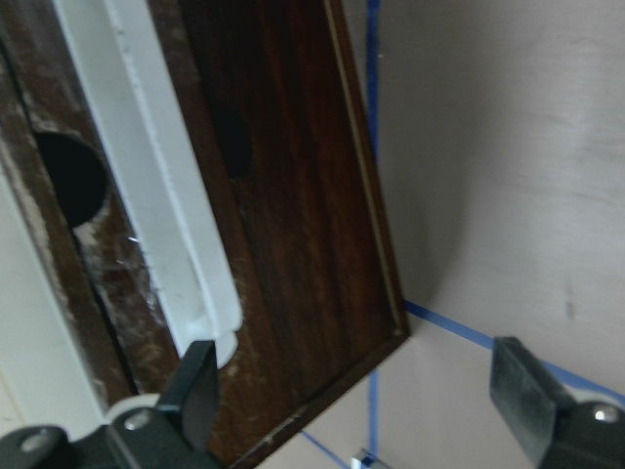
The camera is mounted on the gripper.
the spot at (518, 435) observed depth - 0.125 m
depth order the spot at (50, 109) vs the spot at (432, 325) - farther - the spot at (432, 325)
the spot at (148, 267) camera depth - 0.201 m
